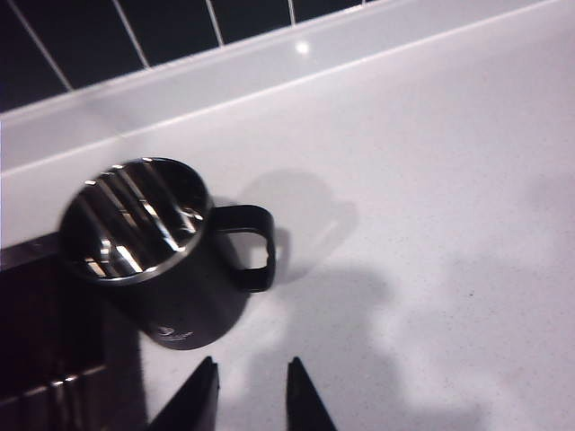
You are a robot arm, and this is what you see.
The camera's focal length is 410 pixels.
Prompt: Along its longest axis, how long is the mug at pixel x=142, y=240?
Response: 13.2 cm.

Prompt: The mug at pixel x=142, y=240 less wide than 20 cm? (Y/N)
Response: Y

